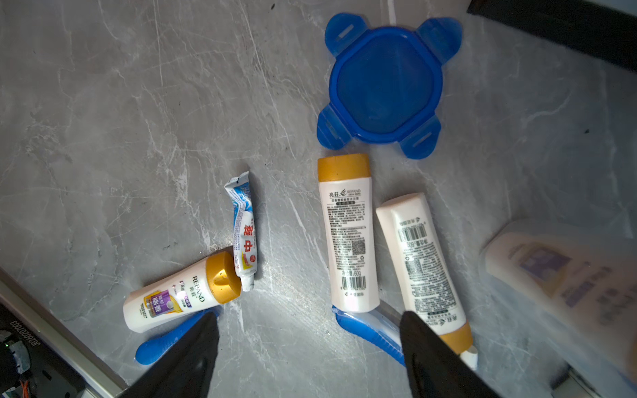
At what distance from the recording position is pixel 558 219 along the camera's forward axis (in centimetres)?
18.7

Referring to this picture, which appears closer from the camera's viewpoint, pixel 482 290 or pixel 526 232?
pixel 526 232

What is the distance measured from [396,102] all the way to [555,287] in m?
0.142

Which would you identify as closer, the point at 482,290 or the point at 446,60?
the point at 446,60

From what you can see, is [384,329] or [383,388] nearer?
[384,329]

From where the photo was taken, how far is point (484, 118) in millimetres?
185

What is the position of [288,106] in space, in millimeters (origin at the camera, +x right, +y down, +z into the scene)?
(-27, -77, 203)

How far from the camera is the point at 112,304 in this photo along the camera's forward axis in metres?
0.252

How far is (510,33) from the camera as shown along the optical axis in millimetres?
177

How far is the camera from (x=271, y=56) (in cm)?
20.1

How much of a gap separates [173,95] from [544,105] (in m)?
0.316

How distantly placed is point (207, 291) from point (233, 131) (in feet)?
0.457

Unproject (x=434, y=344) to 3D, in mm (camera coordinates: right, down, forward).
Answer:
(37, 43, 77)

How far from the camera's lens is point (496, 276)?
176 mm

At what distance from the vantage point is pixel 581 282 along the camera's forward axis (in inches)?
4.75

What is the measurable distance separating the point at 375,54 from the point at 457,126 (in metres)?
0.084

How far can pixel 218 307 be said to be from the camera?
0.235 m

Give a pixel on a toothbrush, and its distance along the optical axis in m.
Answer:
(371, 333), 0.199 m
